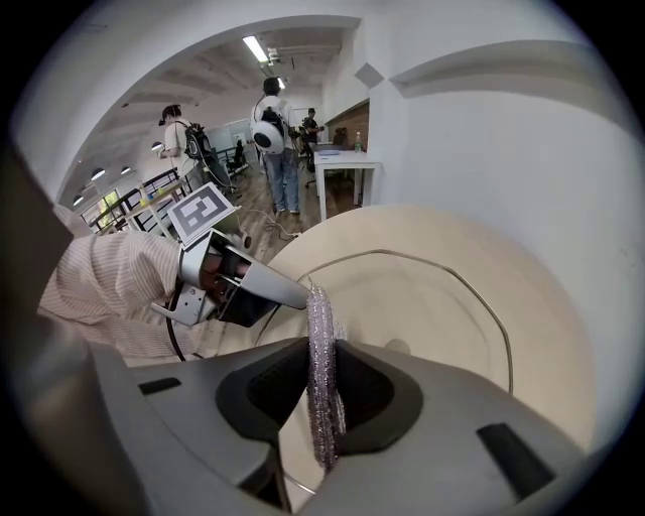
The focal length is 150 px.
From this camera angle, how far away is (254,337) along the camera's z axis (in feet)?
0.676

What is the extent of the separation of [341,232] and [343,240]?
1.37 inches

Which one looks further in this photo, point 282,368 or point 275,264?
point 275,264

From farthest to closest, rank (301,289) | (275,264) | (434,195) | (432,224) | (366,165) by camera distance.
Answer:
(366,165) → (434,195) → (432,224) → (275,264) → (301,289)

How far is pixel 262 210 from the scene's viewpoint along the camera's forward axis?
2069mm

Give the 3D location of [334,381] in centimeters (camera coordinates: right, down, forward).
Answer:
(0.7, 8.6, 8.8)

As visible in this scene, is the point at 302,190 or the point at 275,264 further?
the point at 302,190

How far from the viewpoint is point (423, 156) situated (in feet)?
2.862

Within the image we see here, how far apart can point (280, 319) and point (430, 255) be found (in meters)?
0.343

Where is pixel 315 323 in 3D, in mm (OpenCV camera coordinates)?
(-5, 46, 103)

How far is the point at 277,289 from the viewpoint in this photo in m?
0.159

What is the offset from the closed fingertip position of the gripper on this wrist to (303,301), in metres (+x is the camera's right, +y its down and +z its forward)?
(-0.017, 0.000, 0.073)

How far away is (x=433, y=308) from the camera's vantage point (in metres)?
0.219

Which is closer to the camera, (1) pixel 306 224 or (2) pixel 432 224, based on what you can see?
(2) pixel 432 224

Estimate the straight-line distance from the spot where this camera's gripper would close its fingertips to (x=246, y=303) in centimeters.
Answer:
11.8

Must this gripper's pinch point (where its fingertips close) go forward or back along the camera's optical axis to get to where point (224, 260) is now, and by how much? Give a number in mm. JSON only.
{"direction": "forward", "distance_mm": 38}

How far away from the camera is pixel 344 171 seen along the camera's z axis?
291.2 centimetres

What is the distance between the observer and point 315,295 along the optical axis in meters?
0.115

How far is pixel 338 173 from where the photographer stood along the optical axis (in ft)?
9.665

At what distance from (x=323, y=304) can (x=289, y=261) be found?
22.3 centimetres

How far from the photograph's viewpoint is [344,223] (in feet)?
1.372

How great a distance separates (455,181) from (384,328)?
3.232ft

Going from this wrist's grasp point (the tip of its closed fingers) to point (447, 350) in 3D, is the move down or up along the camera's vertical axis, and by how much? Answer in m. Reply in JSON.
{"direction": "down", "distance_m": 0.085}

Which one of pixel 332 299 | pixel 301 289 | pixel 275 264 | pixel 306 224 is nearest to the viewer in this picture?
pixel 301 289

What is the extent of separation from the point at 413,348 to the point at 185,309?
0.288m

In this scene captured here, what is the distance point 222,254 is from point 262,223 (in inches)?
72.49

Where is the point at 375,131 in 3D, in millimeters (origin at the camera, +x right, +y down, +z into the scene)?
(524, -1281, 1237)
